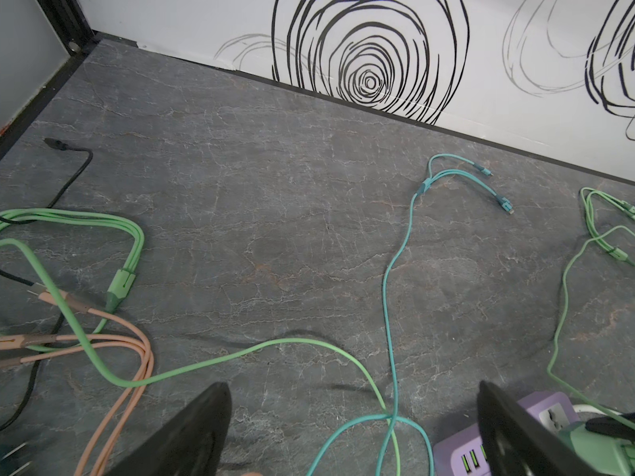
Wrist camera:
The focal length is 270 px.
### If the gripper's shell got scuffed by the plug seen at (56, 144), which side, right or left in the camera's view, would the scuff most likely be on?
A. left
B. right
A

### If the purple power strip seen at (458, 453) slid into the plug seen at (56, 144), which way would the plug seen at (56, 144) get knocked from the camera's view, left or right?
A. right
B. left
B

